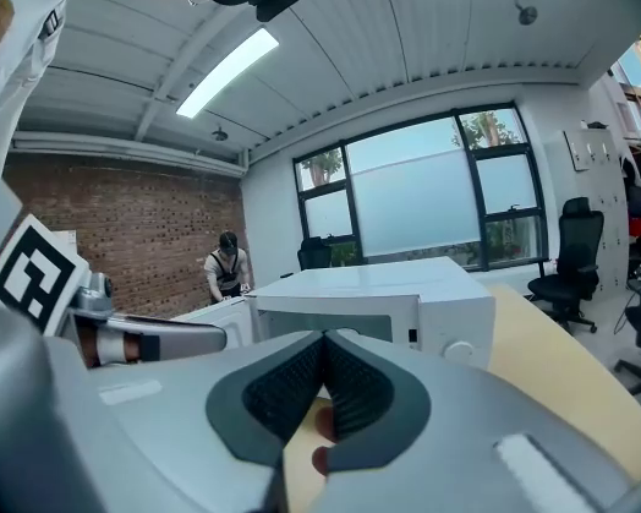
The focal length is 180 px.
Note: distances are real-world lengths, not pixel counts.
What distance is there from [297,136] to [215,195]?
1699mm

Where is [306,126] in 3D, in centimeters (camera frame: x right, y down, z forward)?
(-22.5, -193.8, 240.0)

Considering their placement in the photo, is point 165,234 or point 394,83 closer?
point 394,83

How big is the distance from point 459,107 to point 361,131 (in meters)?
1.42

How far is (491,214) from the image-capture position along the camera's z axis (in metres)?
1.72

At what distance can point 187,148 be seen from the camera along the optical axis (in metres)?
2.32

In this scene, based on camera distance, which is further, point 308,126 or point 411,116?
point 308,126

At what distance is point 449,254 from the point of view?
6.766 feet

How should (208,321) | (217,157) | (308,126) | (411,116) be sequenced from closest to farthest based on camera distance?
(208,321) → (411,116) → (308,126) → (217,157)

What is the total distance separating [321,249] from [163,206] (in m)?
2.36

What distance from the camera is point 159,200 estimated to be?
209.6 centimetres

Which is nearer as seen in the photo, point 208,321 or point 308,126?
point 208,321

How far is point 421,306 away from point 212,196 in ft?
11.27

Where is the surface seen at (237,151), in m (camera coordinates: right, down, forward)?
(-1.505, -1.876, 2.891)

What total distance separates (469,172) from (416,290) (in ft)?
8.34

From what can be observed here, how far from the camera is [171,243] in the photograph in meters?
2.25

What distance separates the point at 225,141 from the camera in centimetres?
249.3

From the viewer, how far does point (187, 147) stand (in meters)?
2.32

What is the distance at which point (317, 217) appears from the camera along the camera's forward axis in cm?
296.4

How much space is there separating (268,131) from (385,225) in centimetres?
231.3

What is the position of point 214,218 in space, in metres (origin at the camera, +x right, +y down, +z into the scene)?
(-1.783, -0.621, 2.842)

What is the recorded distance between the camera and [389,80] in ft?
5.26

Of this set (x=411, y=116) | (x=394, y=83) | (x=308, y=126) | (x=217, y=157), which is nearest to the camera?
(x=394, y=83)
